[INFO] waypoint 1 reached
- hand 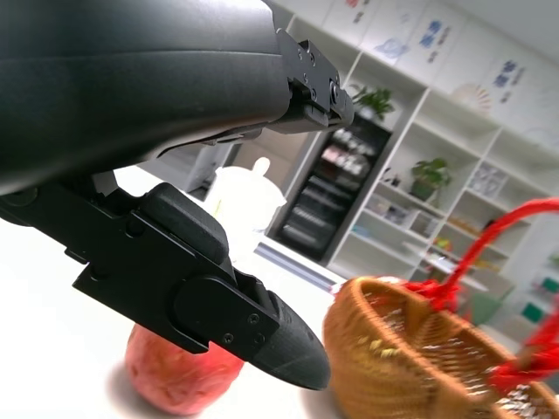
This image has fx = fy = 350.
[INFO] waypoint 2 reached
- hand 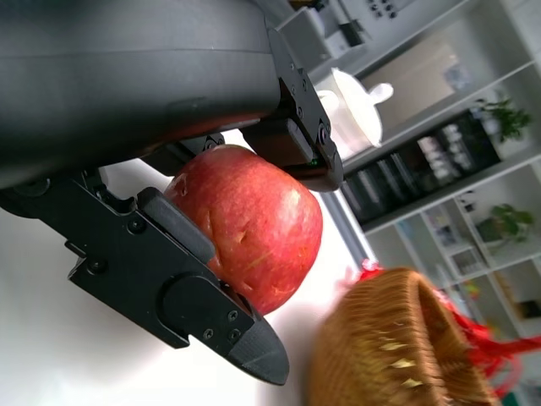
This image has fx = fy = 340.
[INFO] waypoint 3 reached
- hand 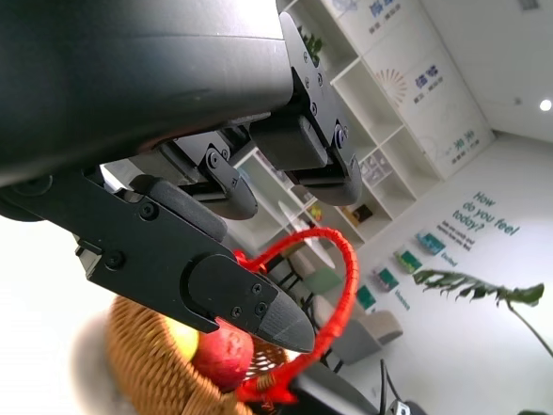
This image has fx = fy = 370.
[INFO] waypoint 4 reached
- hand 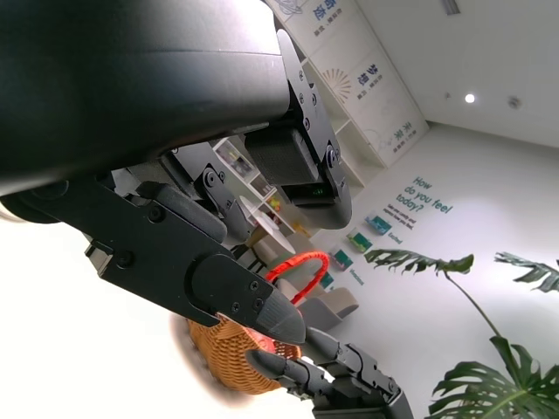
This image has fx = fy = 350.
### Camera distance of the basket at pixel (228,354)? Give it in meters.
Around 0.44 meters.

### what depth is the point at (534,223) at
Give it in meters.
Around 2.59 meters.

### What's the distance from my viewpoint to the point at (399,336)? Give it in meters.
Around 2.76 meters.

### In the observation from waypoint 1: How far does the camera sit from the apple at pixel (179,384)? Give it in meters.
Around 0.20 meters.

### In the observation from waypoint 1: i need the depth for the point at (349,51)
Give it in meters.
Around 3.34 meters.

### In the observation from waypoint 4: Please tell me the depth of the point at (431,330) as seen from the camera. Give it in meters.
Around 2.62 meters.

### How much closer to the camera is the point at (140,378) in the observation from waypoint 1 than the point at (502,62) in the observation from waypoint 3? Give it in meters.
2.76 meters.

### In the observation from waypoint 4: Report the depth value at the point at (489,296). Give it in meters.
Around 2.49 meters.

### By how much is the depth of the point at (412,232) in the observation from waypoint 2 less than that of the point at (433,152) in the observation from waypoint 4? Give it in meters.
0.57 meters.

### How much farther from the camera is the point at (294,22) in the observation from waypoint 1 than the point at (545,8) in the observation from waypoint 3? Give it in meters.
1.02 meters.

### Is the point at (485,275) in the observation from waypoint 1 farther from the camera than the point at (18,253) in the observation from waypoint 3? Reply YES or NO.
YES.

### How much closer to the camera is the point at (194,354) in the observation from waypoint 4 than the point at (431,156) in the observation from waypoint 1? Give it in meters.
3.07 meters.

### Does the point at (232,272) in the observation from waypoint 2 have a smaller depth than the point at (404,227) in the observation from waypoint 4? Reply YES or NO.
YES.

